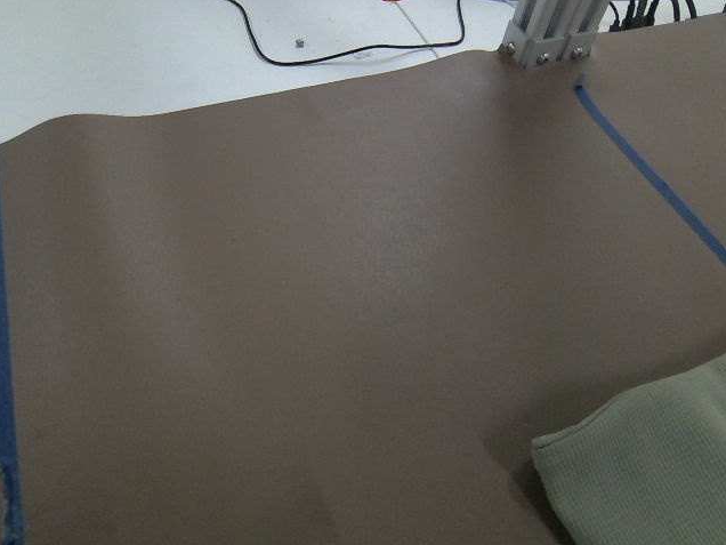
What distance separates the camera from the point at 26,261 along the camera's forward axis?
279 mm

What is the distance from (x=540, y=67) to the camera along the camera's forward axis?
0.408 m

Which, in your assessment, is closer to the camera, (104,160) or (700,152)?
(104,160)

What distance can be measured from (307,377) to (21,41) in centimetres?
52.0

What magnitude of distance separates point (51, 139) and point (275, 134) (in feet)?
0.449

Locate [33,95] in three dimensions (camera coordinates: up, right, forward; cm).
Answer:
(16.7, -31.1, 50.0)

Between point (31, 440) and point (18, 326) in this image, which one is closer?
point (31, 440)

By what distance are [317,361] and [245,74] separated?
390 mm

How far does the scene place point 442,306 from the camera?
0.285 metres

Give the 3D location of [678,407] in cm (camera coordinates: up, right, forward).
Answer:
(-6.7, 15.6, 26.1)

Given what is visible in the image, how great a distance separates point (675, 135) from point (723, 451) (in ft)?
0.770

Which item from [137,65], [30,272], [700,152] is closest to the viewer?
[30,272]

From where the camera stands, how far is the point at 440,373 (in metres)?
0.263

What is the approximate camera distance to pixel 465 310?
0.935 feet

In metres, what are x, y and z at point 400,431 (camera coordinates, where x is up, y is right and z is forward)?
(-0.073, 0.017, 0.245)

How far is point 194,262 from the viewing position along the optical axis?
0.943ft

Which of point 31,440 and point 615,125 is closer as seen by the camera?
point 31,440

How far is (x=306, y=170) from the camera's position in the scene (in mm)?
333

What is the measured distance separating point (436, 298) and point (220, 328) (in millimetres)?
114

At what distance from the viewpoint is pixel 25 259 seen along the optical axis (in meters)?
0.279

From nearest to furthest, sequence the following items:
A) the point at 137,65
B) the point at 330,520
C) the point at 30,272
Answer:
the point at 330,520 → the point at 30,272 → the point at 137,65

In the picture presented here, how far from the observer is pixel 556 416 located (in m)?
0.256

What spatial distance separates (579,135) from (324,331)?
0.779ft
